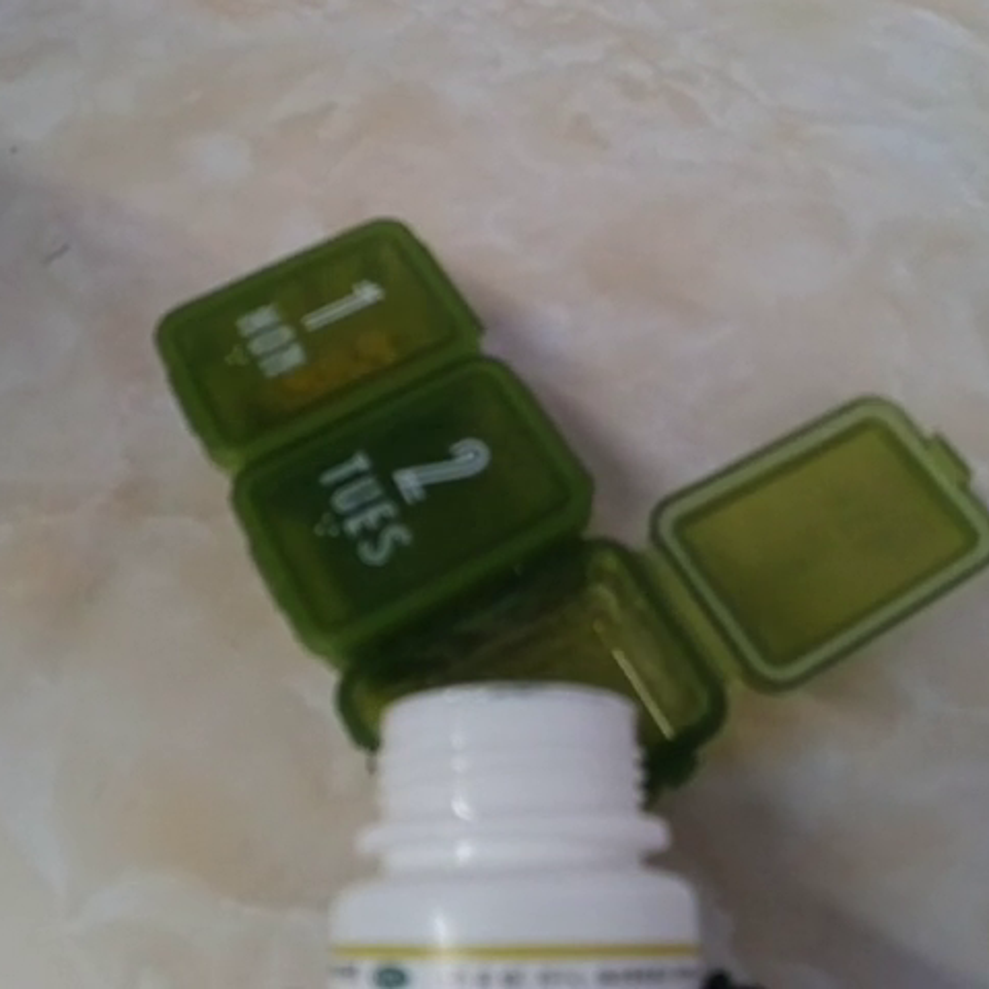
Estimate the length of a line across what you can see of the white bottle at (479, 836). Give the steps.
Real size ≈ 2.7 cm
Edges: (363, 836), (666, 836)
Size in the image = 666 - 363 = 303 px
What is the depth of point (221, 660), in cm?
14.3
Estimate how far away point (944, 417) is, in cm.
16.7
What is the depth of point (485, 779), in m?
0.09
